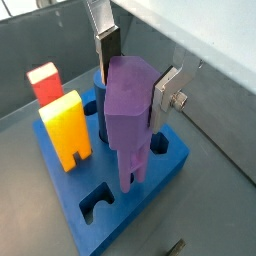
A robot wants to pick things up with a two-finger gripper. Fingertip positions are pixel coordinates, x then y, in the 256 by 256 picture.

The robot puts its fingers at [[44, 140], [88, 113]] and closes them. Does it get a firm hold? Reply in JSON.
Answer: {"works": true}

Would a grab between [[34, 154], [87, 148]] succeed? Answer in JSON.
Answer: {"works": false, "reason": "slips"}

